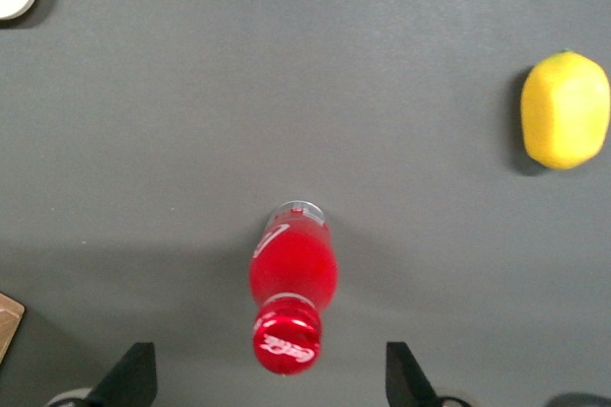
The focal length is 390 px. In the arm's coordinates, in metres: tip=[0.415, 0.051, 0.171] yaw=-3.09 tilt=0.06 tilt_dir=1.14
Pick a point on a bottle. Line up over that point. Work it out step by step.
Bottle: at (293, 268)
Spot straight below the gripper: (266, 349)
Gap right in the picture ≈ 0.010 m
Gap up in the picture ≈ 0.019 m
Picture right, in the arm's axes = (cos(yaw), sin(yaw)) = (cos(-3.09), sin(-3.09)) = (-0.999, -0.052)
Picture up, in the arm's axes = (-sin(yaw), cos(yaw)) = (0.052, -0.999)
Move = gap right × picture right + gap up × picture up = 0.010 × (-0.999, -0.052) + 0.019 × (0.052, -0.999) = (-0.009, -0.020) m
Goal = tip + move = (0.415, 0.051) + (-0.009, -0.020) = (0.406, 0.031) m
Length of the move = √((-0.009)² + (-0.020)²) = 0.022 m
Lined up before the move (within 0.02 m)? 0.022 ≥ 0.02, so no
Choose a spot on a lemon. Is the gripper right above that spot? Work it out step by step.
Lemon: at (564, 95)
Spot straight below the gripper: (266, 349)
Gap right in the picture ≈ 0.194 m
Gap up in the picture ≈ 0.110 m
Picture right, in the arm's axes = (cos(yaw), sin(yaw)) = (cos(-3.09), sin(-3.09)) = (-0.999, -0.052)
Picture up, in the arm's axes = (-sin(yaw), cos(yaw)) = (0.052, -0.999)
Move = gap right × picture right + gap up × picture up = 0.194 × (-0.999, -0.052) + 0.110 × (0.052, -0.999) = (-0.188, -0.120) m
Goal = tip + move = (0.415, 0.051) + (-0.188, -0.120) = (0.227, -0.069) m
Length of the move = √((-0.188)² + (-0.120)²) = 0.223 m
Lined up (within 0.02 m)? 0.223 ≥ 0.02, so no
